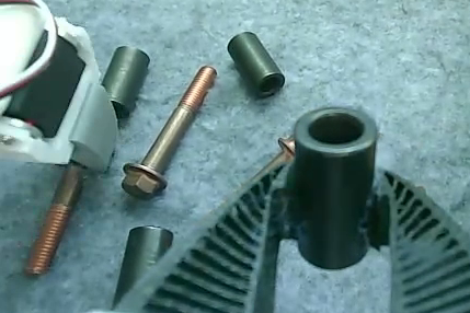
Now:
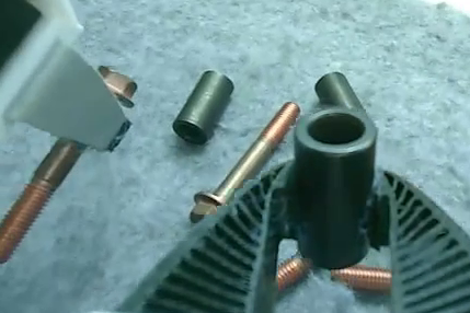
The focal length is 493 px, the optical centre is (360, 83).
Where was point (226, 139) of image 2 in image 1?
[148, 109]
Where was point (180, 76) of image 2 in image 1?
[95, 53]
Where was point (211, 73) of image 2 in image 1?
[124, 49]
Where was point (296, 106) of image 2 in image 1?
[212, 69]
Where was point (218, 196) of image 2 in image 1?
[146, 165]
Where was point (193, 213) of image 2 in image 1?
[124, 184]
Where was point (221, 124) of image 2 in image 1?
[142, 95]
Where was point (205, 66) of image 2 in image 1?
[119, 40]
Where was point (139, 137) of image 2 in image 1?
hidden
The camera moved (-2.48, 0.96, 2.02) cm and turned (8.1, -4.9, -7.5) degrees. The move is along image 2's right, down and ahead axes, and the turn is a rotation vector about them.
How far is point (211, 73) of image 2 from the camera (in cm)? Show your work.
In image 1: (124, 49)
Lens distortion: small
With the camera's turn undone = (124, 49) rotated by (-8.1, 4.9, 7.5) degrees = (176, 92)
Parallax in x = 176 - 211 = -35 px
Pixels from centre = 176 - 360 = -184 px
Depth = (focal length · move right - pixels from centre · move ahead) / parallax = (493 · (-2.48) - (-184) · 2.02) / (-35) = (-1222.64 - (-371.68)) / (-35) = -850.96 / (-35) = 24.3 cm
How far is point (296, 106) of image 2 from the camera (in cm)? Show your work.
In image 1: (212, 69)
Lens distortion: small
With the camera's turn undone = (212, 69) rotated by (-8.1, 4.9, 7.5) degrees = (255, 122)
Parallax in x = 255 - 296 = -41 px
Pixels from centre = 255 - 360 = -105 px
Depth = (focal length · move right - pixels from centre · move ahead) / parallax = (493 · (-2.48) - (-105) · 2.02) / (-41) = (-1222.64 - (-212.1)) / (-41) = -1010.54 / (-41) = 24.6 cm
